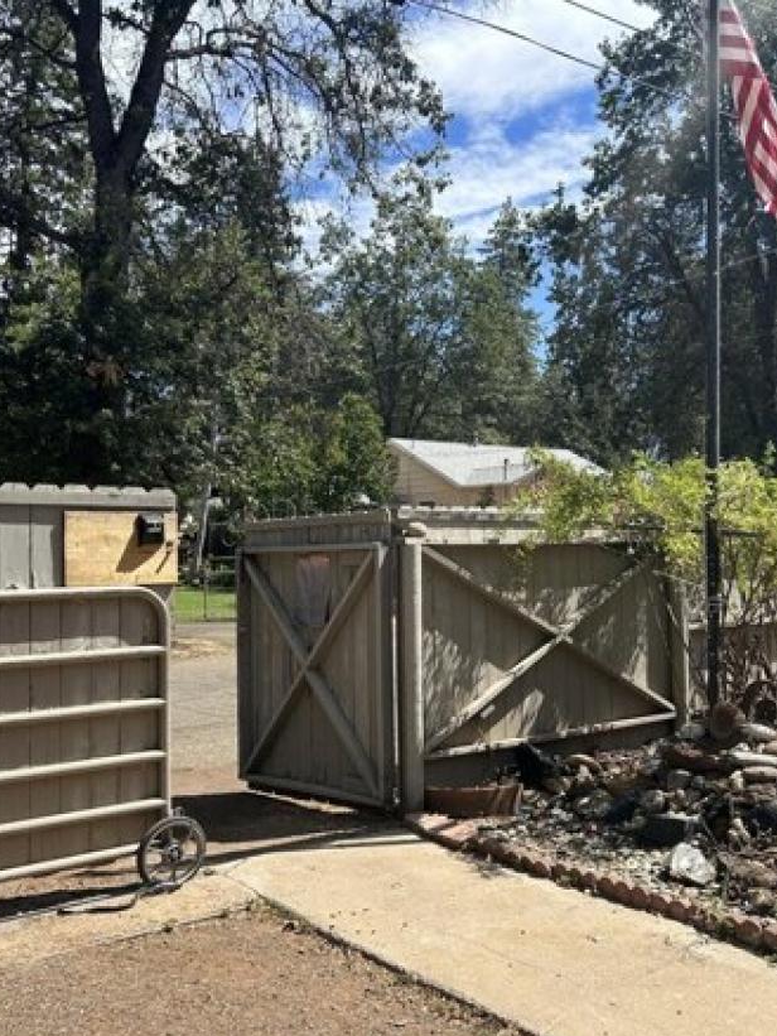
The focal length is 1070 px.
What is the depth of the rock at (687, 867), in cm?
563.3
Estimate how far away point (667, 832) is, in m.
6.05
